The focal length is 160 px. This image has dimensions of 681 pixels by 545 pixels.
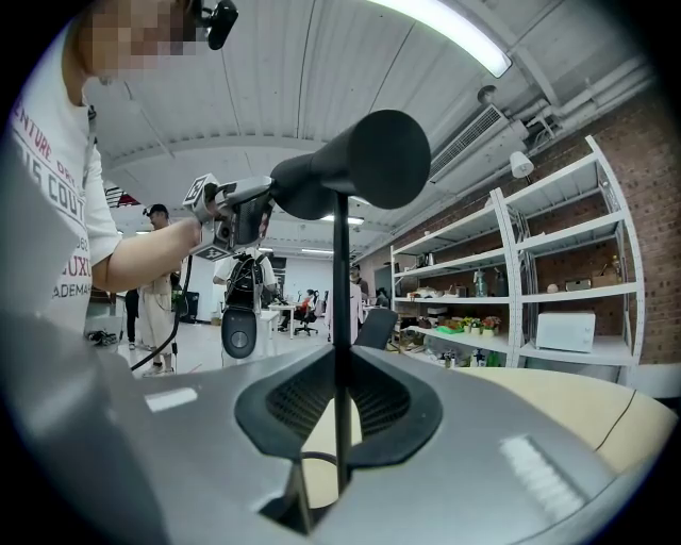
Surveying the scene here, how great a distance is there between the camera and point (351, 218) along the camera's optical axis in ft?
9.552

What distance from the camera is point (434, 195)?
2533 millimetres

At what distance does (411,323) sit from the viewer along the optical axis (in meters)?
2.477

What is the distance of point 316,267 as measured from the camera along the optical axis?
4.981 metres

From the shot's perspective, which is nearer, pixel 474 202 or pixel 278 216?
pixel 474 202

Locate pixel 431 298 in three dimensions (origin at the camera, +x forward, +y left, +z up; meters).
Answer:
(1.884, -1.105, -0.365)

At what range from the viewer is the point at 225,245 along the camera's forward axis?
24.2cm

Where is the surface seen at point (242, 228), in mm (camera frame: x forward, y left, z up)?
(261, 188, 77)

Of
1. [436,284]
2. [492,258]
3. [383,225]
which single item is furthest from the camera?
[383,225]

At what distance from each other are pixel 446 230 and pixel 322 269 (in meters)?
3.853

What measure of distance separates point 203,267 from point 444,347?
5.911 metres

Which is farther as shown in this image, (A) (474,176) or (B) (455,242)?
(B) (455,242)

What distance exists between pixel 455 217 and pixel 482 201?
50.5 cm

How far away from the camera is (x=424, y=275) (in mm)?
2589

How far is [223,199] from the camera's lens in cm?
20.5

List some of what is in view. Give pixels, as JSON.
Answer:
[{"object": "stem", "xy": [341, 277]}]

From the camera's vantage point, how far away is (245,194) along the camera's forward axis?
0.678 ft

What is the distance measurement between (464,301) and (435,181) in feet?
5.286
